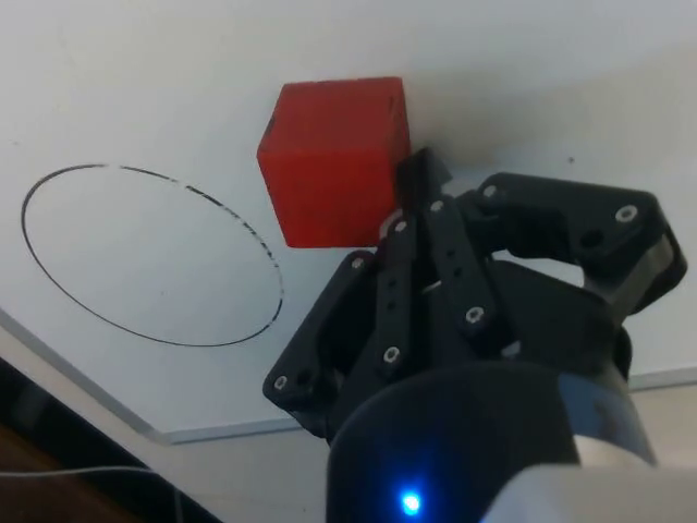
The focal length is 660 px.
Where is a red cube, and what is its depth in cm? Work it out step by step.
Location: (334, 142)
Opposite edges: (260, 168), (400, 160)
Size in pixels = √((400 − 260)² + (168 − 160)²) = 140 px
Real size ≈ 5.4 cm
Depth = focal length × real size ÷ size in pixels = 660 × 5.4 ÷ 140 = 25.5 cm
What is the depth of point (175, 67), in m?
0.280
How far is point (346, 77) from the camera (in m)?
0.270
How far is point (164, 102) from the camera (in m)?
0.295
